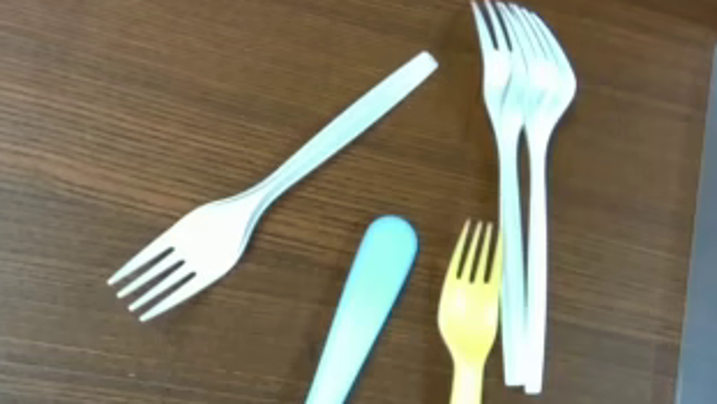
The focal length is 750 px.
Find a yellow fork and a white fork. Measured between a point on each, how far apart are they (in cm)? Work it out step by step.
Yellow fork: pixel (469, 294), depth ≈ 30.5 cm
White fork: pixel (192, 255), depth ≈ 28.5 cm
Offset in the image plane ≈ 11.0 cm
Depth offset = 30.5 − 28.5 = 2.0 cm
Straight-line distance = √(offset in the image plane² + depth offset²) = √(11.0² + 2.0²) = 11.2 cm
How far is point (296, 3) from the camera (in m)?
0.31
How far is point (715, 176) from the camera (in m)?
0.33
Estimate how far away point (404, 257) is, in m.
0.30
